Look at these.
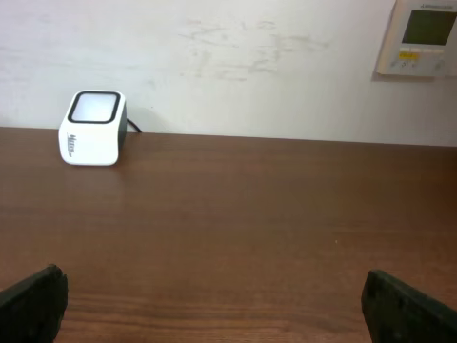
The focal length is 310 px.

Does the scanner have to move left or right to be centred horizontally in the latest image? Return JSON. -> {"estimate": "right"}
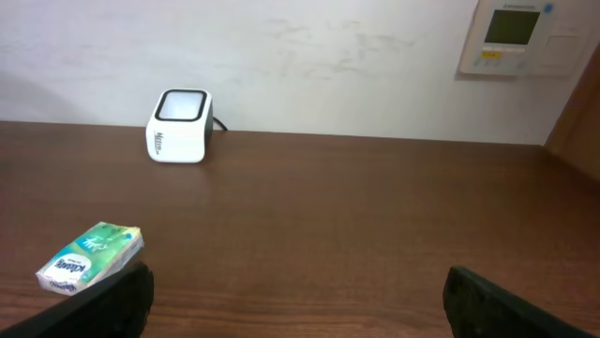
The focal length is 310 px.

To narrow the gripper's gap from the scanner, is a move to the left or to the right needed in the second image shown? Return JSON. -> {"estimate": "left"}
